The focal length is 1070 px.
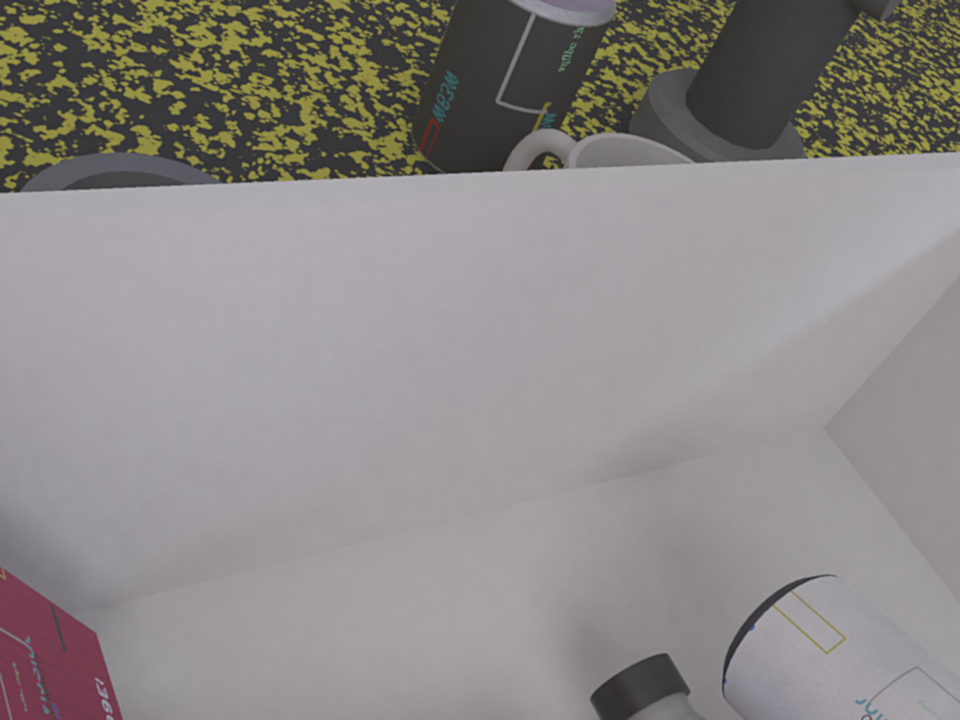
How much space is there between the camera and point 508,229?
285 millimetres

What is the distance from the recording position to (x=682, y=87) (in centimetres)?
65.0

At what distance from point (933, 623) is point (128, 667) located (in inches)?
13.06

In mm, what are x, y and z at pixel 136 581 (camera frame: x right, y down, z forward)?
(-108, 70, 337)

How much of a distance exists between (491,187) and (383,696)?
177 millimetres

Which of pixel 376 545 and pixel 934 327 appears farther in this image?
pixel 934 327

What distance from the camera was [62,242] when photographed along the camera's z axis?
219mm

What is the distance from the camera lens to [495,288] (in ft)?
1.00

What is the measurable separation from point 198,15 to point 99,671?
418 mm

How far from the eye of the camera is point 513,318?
0.32 m

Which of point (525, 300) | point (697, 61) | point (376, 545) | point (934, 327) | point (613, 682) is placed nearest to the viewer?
point (525, 300)

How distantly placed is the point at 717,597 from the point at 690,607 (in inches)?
0.59

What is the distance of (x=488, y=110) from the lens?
52.8 cm

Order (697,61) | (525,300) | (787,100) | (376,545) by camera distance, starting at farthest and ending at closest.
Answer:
(697,61), (787,100), (376,545), (525,300)

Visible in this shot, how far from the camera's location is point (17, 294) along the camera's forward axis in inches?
8.83

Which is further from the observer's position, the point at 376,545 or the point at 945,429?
the point at 945,429

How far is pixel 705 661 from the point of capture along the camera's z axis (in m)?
0.41

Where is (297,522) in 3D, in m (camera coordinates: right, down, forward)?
(-0.061, 0.054, 0.356)

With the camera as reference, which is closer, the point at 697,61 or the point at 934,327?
the point at 934,327

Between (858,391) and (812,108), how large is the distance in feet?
1.12

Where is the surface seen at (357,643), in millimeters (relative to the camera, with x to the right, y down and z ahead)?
(-41, 96, 362)

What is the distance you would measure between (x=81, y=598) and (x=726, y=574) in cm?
25.0

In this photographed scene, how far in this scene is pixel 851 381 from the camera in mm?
495
